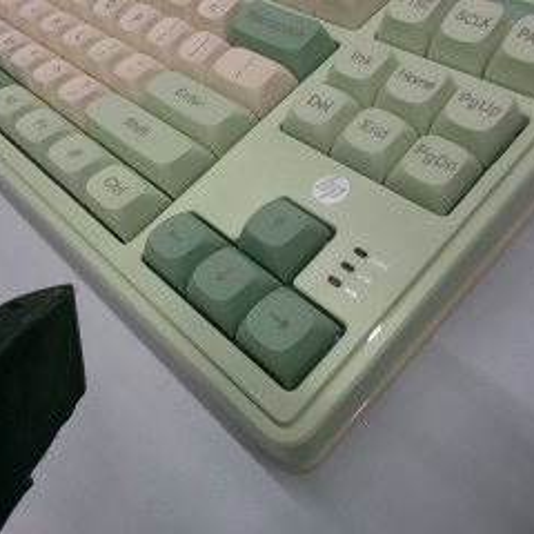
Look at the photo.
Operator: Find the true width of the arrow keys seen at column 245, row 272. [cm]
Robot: Around 1.6 cm.
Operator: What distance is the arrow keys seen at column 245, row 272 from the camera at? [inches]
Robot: Around 4.6 in.
